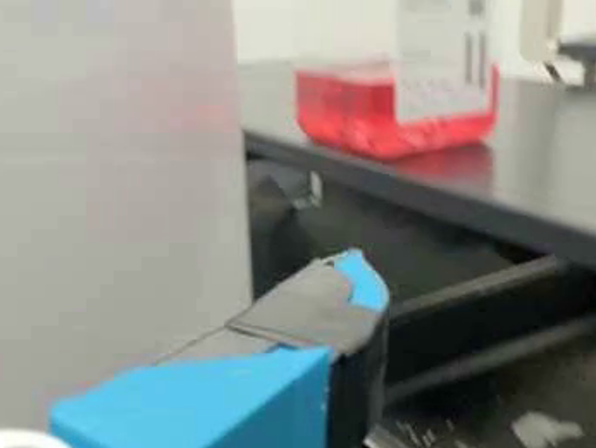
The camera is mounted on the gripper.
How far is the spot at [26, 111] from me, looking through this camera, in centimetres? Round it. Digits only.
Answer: 29
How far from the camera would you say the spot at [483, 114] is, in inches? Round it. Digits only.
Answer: 14
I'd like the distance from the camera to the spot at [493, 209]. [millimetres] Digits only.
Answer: 264
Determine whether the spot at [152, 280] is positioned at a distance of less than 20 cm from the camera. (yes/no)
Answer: No
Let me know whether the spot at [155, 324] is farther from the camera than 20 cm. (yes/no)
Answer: Yes
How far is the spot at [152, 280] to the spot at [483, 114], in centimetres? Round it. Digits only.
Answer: 16
